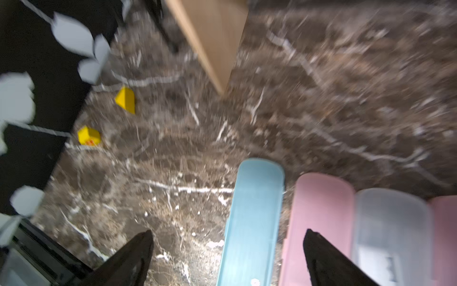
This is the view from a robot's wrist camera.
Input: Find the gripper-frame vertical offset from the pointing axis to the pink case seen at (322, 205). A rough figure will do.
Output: 9cm down
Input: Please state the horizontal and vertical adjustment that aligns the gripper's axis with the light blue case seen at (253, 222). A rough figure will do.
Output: 4cm to the right and 13cm down
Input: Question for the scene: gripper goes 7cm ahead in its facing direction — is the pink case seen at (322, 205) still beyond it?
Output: Yes
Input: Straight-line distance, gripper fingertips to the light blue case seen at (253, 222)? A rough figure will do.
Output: 18cm
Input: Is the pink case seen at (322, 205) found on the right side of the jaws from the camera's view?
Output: Yes
